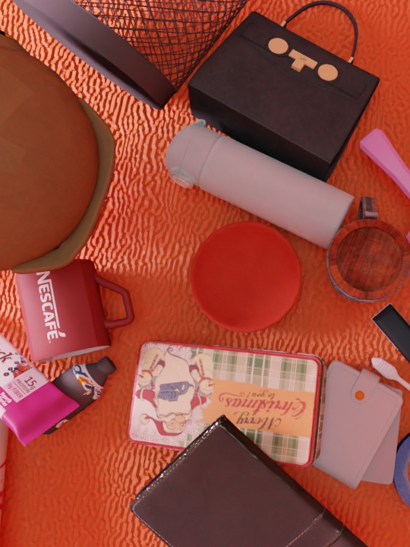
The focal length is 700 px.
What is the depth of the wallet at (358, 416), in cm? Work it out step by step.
Opposite edges: (367, 370), (349, 487)
True size across the view: about 12.7 cm
Size in pixels = sqrt((367 - 349)^2 + (487 - 370)^2) = 118 px
Distance from the camera = focal length * true size / size in pixels = 700 * 12.7 / 118 = 75.3 cm
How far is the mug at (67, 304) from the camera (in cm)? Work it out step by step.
Opposite edges: (23, 320), (131, 297)
True size across the view: about 12.1 cm
Size in pixels = sqrt((131 - 23)^2 + (320 - 297)^2) = 110 px
Distance from the camera = focal length * true size / size in pixels = 700 * 12.1 / 110 = 77.0 cm
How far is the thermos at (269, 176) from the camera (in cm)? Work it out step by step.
Opposite edges: (170, 142), (340, 227)
True size across the view: about 21.0 cm
Size in pixels = sqrt((340 - 170)^2 + (227 - 142)^2) = 190 px
Distance from the camera = focal length * true size / size in pixels = 700 * 21.0 / 190 = 77.4 cm
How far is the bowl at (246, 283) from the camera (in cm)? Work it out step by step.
Opposite edges: (189, 276), (302, 276)
True size across the view: about 12.5 cm
Size in pixels = 302 - 189 = 113 px
Distance from the camera = focal length * true size / size in pixels = 700 * 12.5 / 113 = 77.4 cm
